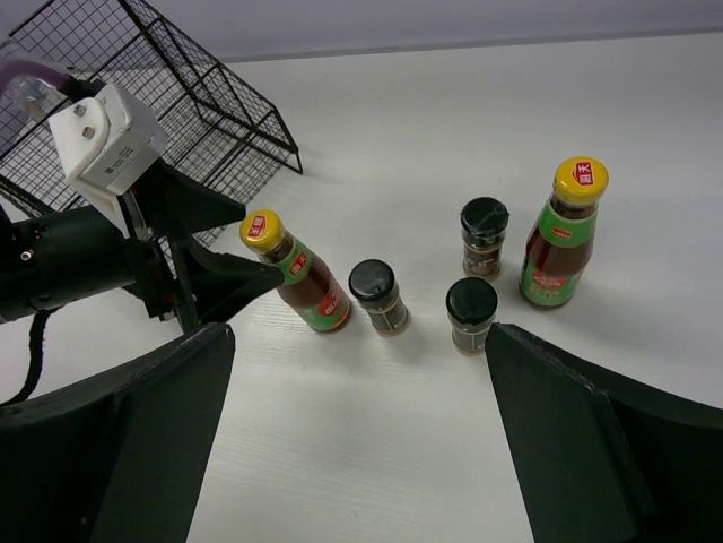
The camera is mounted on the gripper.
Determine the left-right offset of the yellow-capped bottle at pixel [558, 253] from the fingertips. 15.6 centimetres right.
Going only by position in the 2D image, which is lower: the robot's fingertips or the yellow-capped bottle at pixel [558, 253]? In the 2D image, the robot's fingertips appear lower than the yellow-capped bottle at pixel [558, 253].
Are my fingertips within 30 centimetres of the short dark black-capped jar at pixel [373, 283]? Yes.
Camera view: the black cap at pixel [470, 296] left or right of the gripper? Confirmed: right.
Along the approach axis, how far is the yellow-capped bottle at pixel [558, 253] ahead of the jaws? Roughly 15.6 centimetres ahead of the tips.
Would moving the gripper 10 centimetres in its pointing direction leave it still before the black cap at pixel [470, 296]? Yes.
